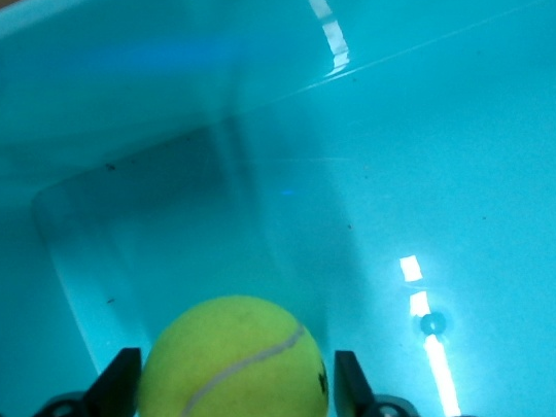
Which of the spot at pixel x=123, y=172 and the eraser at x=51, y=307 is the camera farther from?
no eraser visible
Locate the ball with one point.
x=234, y=381
